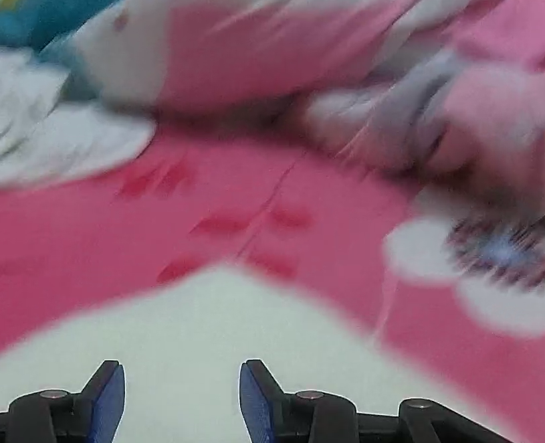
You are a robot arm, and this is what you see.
### Is the camera closer to point (142, 68) than to point (456, 127)?
no

### Looking at this photo, what's the depth of point (248, 15) (millimeters)? Digits only.
558

### I wonder if point (20, 18) is further away from the camera than point (302, 421).
yes

### Which is further into the scene, point (81, 227) or point (233, 353)?
point (81, 227)

### I'd like to know the distance between point (248, 15) and point (456, 127). Answer in millimeters. Digits only.
270

